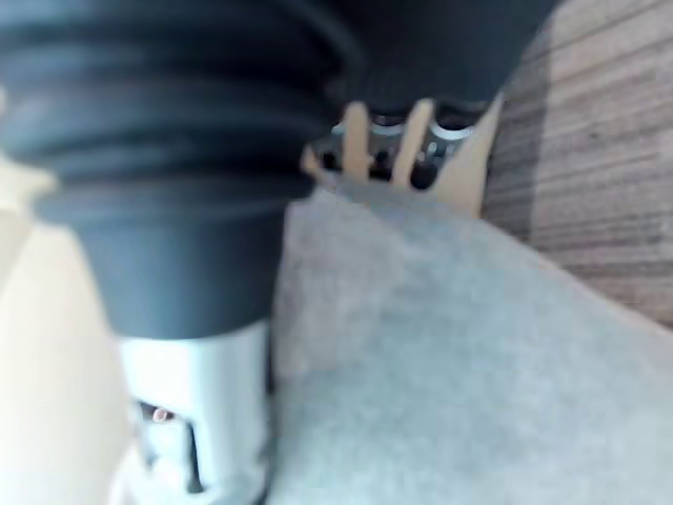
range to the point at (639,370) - 4 inches
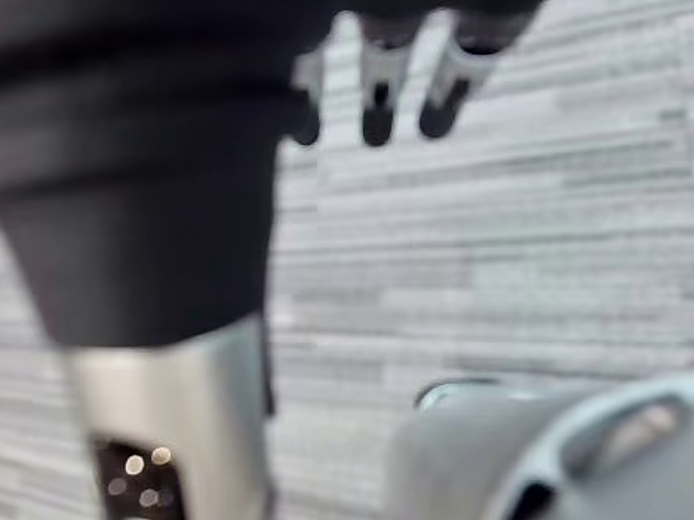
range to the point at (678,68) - 21 inches
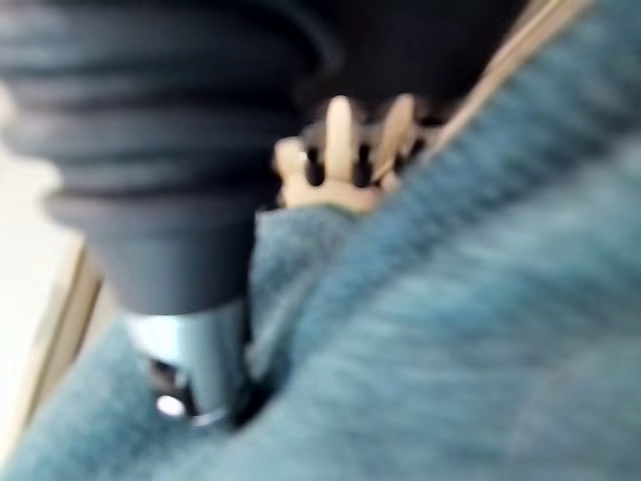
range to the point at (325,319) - 3 inches
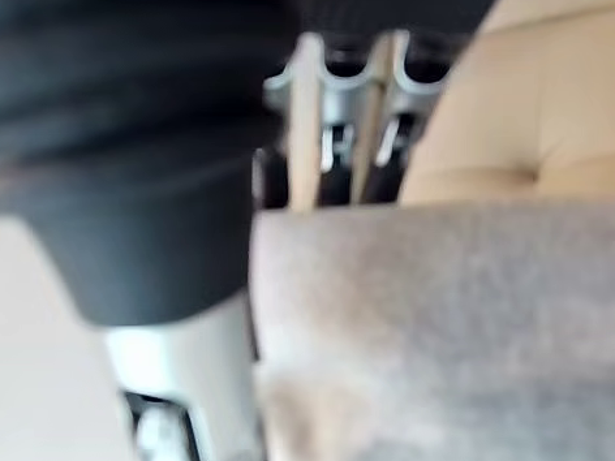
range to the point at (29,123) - 2 inches
